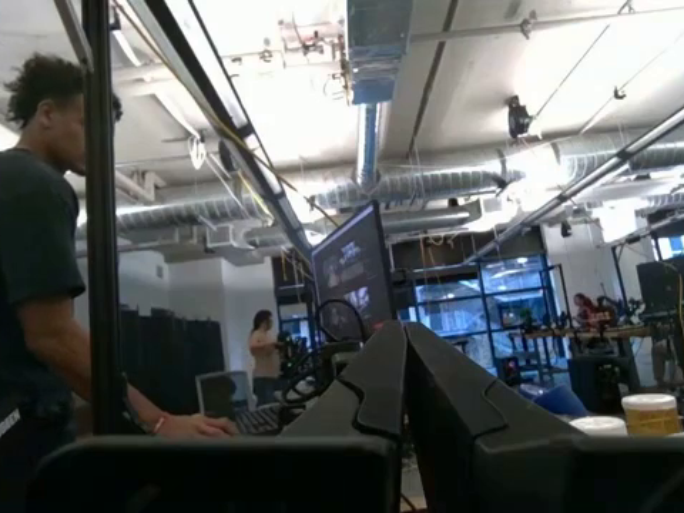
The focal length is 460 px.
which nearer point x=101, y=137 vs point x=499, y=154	point x=101, y=137
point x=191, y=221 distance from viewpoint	3.89 m
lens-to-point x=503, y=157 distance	3.41 m
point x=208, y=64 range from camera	2.02 m
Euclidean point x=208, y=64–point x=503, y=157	2.26 m
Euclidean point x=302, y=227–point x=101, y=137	3.09 m
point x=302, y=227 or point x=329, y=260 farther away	point x=302, y=227
